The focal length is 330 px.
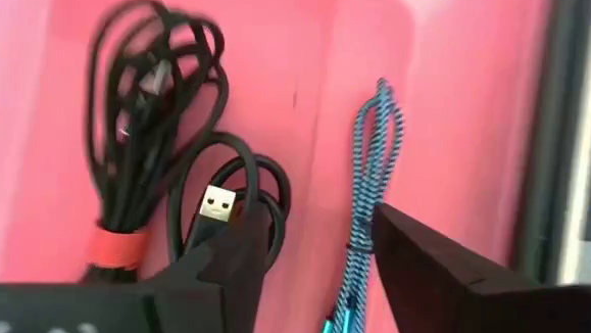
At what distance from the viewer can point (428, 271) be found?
0.230ft

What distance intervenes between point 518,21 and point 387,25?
0.250ft

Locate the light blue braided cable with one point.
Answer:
(367, 171)

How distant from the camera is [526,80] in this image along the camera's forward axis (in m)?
0.180

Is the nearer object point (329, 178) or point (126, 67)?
point (126, 67)

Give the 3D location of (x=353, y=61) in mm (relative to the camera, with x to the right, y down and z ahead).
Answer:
(30, -54, 171)

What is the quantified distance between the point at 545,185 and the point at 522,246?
3.3 cm

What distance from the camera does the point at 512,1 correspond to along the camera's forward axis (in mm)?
183

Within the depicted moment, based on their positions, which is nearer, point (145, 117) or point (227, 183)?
point (145, 117)

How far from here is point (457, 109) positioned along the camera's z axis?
7.02 inches

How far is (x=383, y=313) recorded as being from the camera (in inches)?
6.30

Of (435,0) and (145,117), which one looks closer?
(145,117)

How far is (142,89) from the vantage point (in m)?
0.125

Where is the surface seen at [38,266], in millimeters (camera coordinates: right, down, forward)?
(-119, 46, 147)

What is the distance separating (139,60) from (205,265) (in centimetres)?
9.4

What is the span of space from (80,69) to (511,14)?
22.8 centimetres

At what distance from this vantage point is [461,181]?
0.178 meters

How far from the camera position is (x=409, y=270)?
0.257 feet
